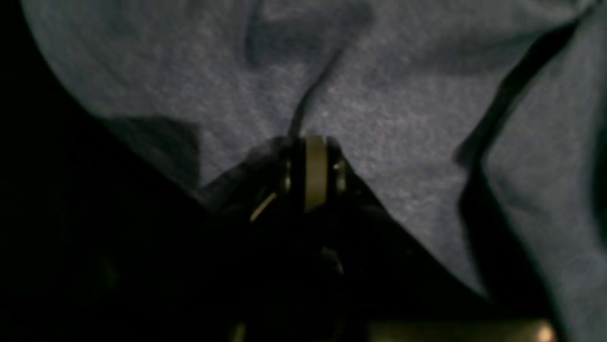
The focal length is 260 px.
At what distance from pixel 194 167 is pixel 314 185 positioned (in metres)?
0.050

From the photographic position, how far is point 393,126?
0.397 ft

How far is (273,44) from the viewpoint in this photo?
10.4 cm

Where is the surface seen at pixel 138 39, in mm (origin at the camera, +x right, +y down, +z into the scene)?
(-63, -50, 95)

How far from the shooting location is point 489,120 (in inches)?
5.16

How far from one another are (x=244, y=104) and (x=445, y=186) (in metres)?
0.103

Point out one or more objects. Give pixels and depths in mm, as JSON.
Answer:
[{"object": "t-shirt", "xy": [380, 95], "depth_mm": 117}]

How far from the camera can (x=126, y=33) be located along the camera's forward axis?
9.4 cm

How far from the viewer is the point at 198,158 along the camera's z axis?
104 mm

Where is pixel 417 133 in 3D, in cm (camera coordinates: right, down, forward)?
(5.2, -1.9, 12.4)

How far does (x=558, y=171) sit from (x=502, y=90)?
0.055m

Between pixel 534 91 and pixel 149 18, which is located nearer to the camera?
pixel 149 18

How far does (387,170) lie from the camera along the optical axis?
0.122 meters

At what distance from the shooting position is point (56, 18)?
87 mm

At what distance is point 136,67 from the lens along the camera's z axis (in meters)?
0.097

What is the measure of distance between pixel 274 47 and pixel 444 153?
94 mm
